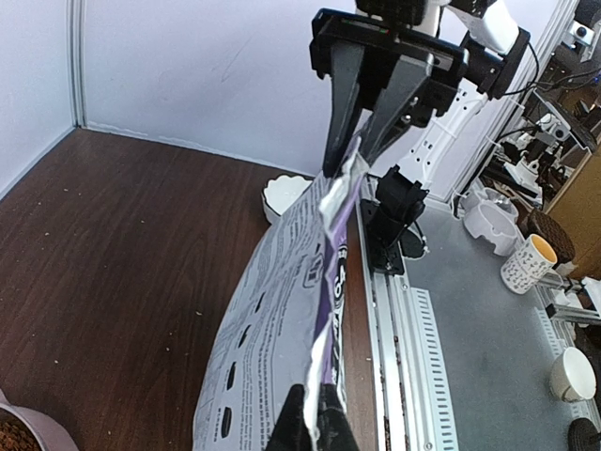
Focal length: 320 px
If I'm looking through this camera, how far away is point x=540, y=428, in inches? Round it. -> 15
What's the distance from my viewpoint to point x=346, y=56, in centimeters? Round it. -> 16
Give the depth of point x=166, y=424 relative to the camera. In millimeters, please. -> 286
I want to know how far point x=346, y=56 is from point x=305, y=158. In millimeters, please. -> 583
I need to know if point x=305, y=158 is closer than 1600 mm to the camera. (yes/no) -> Yes
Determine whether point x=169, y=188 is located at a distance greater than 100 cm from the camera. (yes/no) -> No
